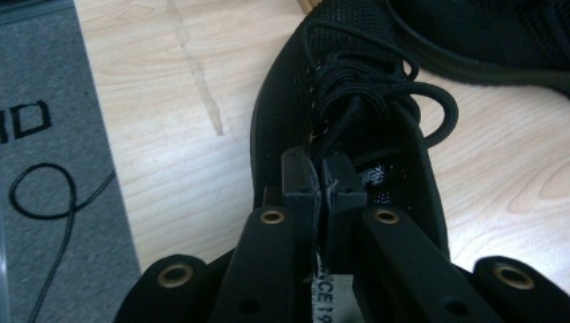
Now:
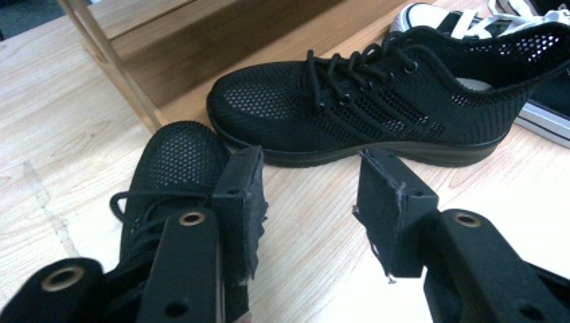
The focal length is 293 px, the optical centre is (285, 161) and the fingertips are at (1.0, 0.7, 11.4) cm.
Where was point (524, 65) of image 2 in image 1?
out of view
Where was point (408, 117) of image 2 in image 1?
out of view
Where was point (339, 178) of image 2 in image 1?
[498, 105]
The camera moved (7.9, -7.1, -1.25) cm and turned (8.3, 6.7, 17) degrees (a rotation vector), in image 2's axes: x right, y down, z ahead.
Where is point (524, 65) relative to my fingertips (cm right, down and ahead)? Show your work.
In image 1: out of view, so can't triangulate
Depth: about 21.3 cm
Right of the camera: about 17.7 cm
Down from the camera: about -7.1 cm
Offset = (right, down, depth) - fingertips = (17.7, -7.1, 21.3) - (1.0, 0.7, 11.4) = (16.7, -7.8, 9.9) cm
Would closing now pinch that exact spot? no
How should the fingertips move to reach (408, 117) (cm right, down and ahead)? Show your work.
In image 1: out of view, so can't triangulate
Depth: about 22.4 cm
Right of the camera = (x - centre x) * depth / focal length = (408 - 285) * 22.4 / 293 = 9.4 cm
Down from the camera = (y - centre y) * depth / focal length = (117 - 161) * 22.4 / 293 = -3.4 cm
Offset = (right, down, depth) - fingertips = (9.4, -3.4, 22.4) - (1.0, 0.7, 11.4) = (8.4, -4.1, 11.0) cm
Would closing now pinch that exact spot? no
